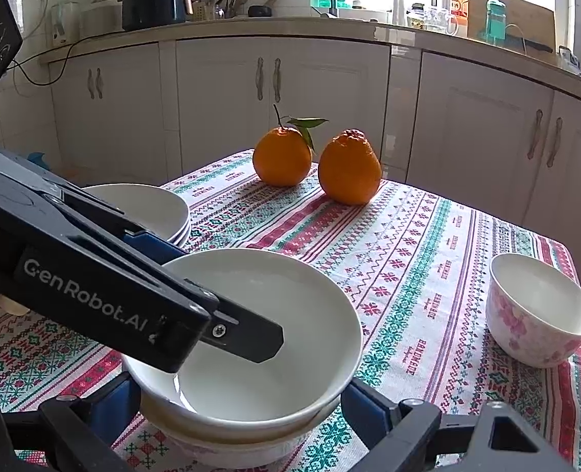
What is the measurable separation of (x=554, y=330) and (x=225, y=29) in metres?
1.218

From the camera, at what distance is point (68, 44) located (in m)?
1.463

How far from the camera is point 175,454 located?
0.571 feet

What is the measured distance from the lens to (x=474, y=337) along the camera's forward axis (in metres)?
0.281

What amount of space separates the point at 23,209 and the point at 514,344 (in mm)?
301

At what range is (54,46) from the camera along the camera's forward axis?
147.6 centimetres

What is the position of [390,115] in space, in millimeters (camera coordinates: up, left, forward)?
(354, -294, 1044)

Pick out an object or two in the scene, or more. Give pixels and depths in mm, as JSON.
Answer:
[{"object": "beige countertop", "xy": [254, 29], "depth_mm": 1069}]

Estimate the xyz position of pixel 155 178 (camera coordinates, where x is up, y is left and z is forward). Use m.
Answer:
(0.256, 0.563, 1.537)

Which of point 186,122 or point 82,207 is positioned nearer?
point 82,207

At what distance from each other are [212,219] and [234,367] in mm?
265

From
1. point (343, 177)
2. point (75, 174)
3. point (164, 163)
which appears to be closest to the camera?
point (343, 177)

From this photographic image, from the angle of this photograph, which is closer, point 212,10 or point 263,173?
point 263,173

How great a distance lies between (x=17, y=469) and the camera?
0.144ft

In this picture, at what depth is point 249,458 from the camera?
0.130 m

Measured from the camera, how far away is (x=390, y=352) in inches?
10.35

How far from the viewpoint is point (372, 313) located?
0.989ft

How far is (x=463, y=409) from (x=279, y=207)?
31.3 cm
